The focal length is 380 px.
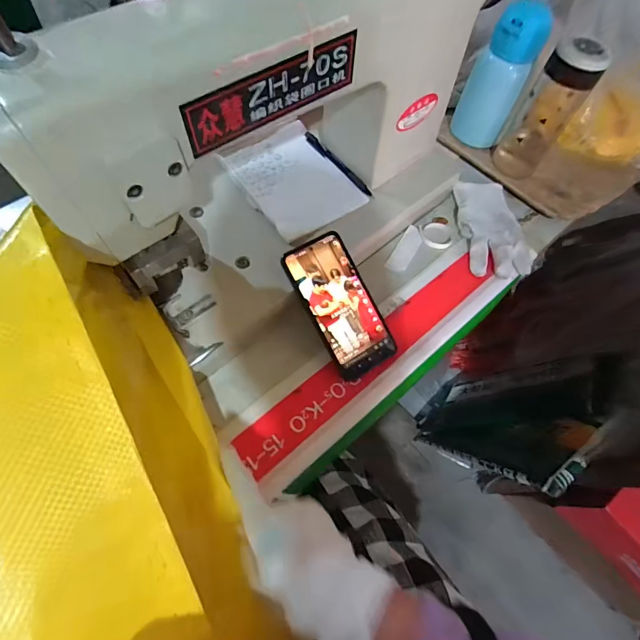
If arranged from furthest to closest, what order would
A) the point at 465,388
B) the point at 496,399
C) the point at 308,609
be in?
the point at 465,388
the point at 496,399
the point at 308,609

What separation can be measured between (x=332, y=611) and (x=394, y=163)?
1.568 feet

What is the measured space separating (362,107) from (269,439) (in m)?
0.386

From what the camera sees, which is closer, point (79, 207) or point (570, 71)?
point (79, 207)

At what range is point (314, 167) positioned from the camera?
1.715 ft

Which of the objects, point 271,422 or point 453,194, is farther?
point 453,194

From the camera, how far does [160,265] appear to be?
0.377 metres

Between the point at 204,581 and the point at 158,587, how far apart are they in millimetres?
100

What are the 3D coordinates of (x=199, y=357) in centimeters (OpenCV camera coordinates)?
(-12.8, 4.0, 41.0)

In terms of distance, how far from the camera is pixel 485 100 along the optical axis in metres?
0.571

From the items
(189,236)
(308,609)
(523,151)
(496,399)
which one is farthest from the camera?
(496,399)

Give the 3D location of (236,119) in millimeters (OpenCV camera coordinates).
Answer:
(-65, -156, 299)

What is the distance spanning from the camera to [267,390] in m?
0.451

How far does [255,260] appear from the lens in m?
0.462

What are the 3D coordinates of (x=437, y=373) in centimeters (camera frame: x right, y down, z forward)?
(38.0, 17.4, 124.0)

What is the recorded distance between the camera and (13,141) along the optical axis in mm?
216

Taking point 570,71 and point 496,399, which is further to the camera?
point 496,399

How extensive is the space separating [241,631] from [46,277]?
0.963 feet

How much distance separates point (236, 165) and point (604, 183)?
542mm

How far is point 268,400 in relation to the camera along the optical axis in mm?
444

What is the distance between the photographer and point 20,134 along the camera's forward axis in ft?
0.709

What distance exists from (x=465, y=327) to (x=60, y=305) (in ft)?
1.439

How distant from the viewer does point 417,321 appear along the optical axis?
1.601ft
